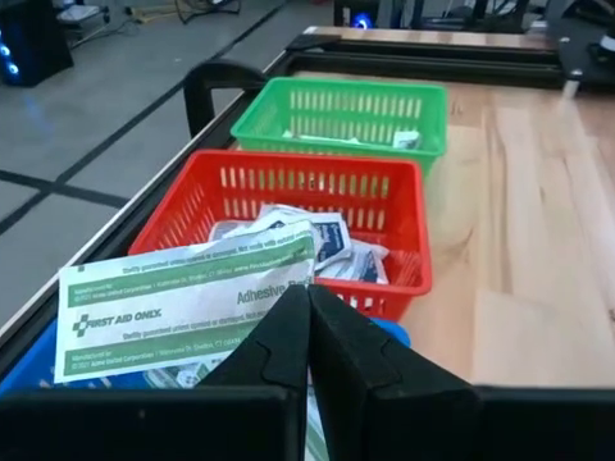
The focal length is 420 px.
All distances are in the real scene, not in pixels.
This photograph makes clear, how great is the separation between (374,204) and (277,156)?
0.07m

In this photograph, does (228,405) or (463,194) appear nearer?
(228,405)

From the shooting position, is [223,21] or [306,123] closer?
[306,123]

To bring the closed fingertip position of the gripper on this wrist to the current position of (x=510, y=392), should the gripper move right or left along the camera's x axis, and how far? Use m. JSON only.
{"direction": "right", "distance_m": 0.017}

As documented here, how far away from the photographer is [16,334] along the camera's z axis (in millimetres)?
225

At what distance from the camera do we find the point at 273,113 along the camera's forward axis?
38.2 centimetres

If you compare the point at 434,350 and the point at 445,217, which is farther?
the point at 445,217

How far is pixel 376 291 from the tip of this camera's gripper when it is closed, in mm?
95

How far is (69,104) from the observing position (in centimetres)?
258.1

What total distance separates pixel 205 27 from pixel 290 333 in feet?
13.65

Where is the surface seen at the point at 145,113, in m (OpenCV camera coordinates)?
(-0.983, -0.711, 2.438)

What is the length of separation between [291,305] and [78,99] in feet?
10.20

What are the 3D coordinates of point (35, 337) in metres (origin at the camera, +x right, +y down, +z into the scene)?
(-0.156, 0.061, 0.223)

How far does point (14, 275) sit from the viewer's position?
56.60 inches

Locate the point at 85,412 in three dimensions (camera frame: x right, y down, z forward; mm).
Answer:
(-19, 16, 33)

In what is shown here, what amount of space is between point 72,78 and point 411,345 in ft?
11.33

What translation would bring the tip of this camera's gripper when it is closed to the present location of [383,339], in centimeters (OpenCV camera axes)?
(1.3, -0.1, -3.4)

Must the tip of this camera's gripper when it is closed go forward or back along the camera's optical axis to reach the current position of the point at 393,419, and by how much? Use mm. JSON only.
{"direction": "back", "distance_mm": 58}

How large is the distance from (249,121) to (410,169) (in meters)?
0.14

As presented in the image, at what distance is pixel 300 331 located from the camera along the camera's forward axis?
78 mm

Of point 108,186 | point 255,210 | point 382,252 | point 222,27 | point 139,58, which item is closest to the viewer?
point 382,252

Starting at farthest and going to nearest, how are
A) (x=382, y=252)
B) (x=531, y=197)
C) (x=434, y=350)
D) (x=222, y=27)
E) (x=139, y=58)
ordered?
(x=222, y=27) → (x=139, y=58) → (x=531, y=197) → (x=382, y=252) → (x=434, y=350)

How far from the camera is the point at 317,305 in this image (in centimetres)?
9.2

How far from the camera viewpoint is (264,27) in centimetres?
360.5

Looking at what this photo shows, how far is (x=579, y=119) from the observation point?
42.9cm

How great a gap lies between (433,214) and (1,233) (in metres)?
1.89

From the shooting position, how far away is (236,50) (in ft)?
10.45
